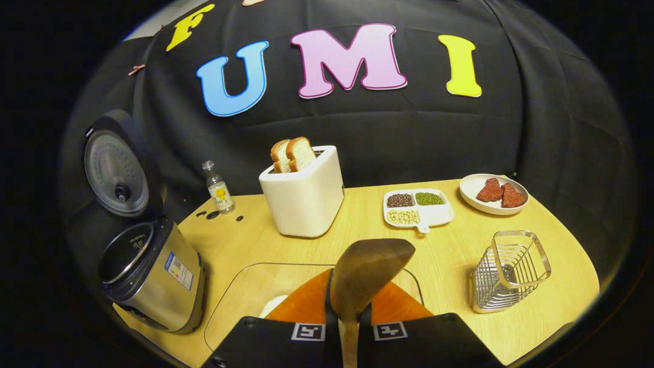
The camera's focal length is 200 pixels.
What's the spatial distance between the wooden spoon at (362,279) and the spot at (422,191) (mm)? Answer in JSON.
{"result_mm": 468}
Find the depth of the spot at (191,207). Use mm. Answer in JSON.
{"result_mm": 794}
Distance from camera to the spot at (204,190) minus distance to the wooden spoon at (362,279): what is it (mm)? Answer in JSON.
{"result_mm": 685}
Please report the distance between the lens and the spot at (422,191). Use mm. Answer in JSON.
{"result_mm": 478}
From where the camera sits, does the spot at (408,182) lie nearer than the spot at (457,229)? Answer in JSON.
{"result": false}
